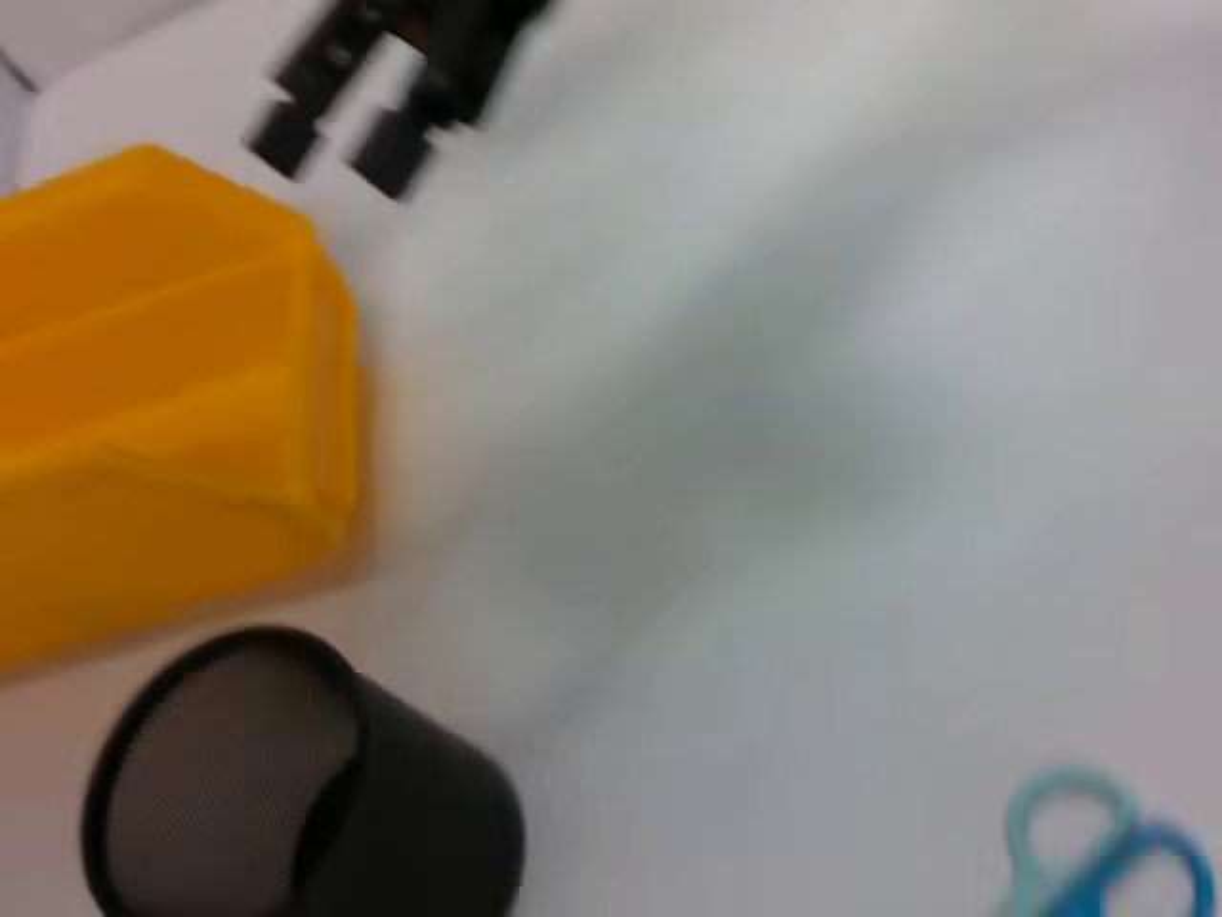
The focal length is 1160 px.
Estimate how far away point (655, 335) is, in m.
0.498
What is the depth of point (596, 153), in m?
0.582
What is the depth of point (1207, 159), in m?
0.469
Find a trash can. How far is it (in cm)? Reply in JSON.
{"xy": [174, 383], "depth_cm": 53.3}
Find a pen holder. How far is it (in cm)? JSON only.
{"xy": [289, 805], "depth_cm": 36.7}
